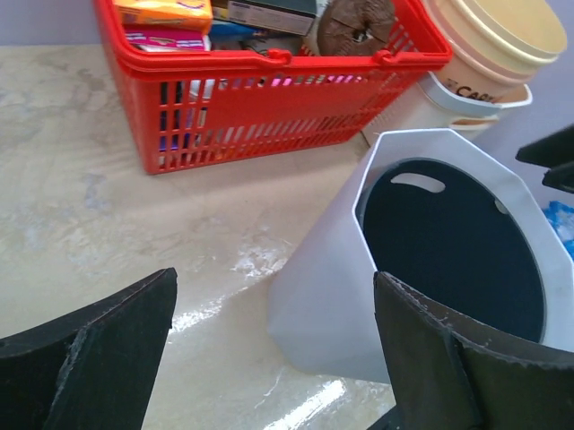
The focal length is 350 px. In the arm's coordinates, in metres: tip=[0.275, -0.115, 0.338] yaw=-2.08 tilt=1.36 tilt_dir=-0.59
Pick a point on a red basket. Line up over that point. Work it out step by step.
Red basket: at (252, 105)
Where the gripper would land: (188, 362)
Offset right in the image ≈ 0.021 m
Offset up in the image ≈ 0.273 m
Image right, in the arm's axes = (cos(yaw), sin(yaw)) = (cos(-2.08), sin(-2.08)) = (-0.487, -0.873)
Image up, in the arm's axes = (-sin(yaw), cos(yaw)) = (0.873, -0.487)
Move = offset right × image right + offset up × image up = 0.021 × (-0.487, -0.873) + 0.273 × (0.873, -0.487) = (0.228, -0.151) m
New position = tip + move = (0.275, -0.115) + (0.228, -0.151) = (0.503, -0.266) m
Length of the move = √(0.228² + (-0.151)²) = 0.273 m
Already lined up (within 0.02 m)? 0.273 ≥ 0.02, so no
